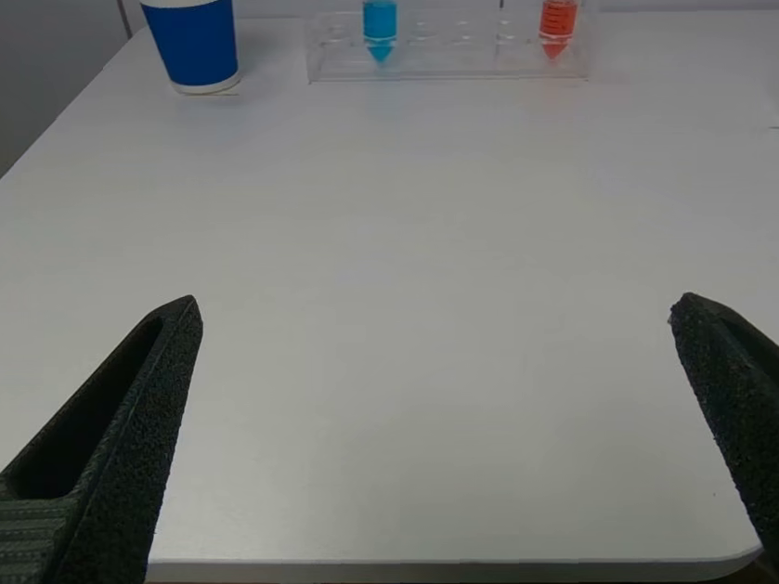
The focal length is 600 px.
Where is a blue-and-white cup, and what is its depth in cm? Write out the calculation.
Position in the image: (196, 58)
Endpoints: (158, 48), (235, 41)
Size in pixels = √((235 - 158)² + (48 - 41)²) = 77 px
True size ≈ 6.2 cm
Depth = focal length × true size / size in pixels = 600 × 6.2 / 77 = 48.3 cm
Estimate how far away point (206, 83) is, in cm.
50.6
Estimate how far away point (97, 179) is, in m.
0.42
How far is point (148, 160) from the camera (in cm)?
43.3
